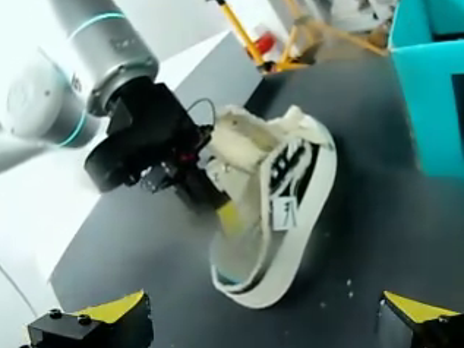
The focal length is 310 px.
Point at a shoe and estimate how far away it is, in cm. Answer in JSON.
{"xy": [272, 165], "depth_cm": 30.8}
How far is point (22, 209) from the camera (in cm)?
115.5
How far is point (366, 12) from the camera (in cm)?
202.6
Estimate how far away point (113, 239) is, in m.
0.585
